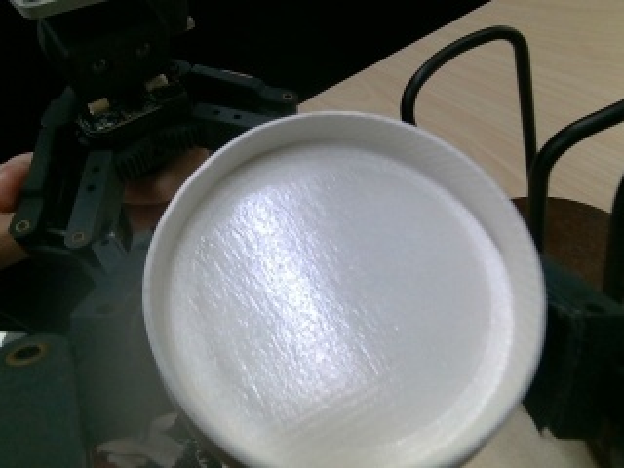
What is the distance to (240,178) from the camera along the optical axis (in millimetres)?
81

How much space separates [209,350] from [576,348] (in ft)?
0.195

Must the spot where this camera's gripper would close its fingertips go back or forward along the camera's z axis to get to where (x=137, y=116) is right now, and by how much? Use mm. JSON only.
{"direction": "forward", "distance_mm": 59}

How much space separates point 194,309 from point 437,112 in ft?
1.248

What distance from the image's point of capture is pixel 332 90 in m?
0.515

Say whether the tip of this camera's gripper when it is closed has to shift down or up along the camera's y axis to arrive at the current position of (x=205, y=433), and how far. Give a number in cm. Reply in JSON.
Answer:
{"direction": "down", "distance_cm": 2.3}

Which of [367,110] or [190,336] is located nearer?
[190,336]

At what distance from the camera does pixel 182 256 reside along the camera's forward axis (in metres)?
0.075

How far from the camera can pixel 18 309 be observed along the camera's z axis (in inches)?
14.98

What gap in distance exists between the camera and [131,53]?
0.159 metres

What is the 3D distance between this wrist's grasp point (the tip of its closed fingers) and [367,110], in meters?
0.372

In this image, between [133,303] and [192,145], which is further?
[192,145]

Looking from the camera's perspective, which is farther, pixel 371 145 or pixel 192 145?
pixel 192 145

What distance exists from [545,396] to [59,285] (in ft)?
1.376

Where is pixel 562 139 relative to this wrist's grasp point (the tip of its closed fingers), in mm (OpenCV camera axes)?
(78, -37, 27)

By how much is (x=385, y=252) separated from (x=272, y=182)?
0.99 inches

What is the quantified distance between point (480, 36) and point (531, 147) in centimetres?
7.4

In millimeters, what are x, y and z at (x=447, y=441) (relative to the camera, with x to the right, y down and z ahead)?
(20, 31, 64)

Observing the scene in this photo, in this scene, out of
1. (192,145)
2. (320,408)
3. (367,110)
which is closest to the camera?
(320,408)

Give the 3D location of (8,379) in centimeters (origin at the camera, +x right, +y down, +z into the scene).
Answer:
(-4.1, 2.0, 5.5)

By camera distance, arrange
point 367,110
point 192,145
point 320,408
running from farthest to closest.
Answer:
point 367,110
point 192,145
point 320,408

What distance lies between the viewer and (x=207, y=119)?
0.183m

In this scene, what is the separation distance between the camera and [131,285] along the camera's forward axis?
0.073 metres

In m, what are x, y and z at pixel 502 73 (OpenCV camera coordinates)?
(0.180, -0.153, 0.412)

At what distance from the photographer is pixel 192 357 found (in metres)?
0.067

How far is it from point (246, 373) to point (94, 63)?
0.141m

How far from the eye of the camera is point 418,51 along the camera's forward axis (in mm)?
506
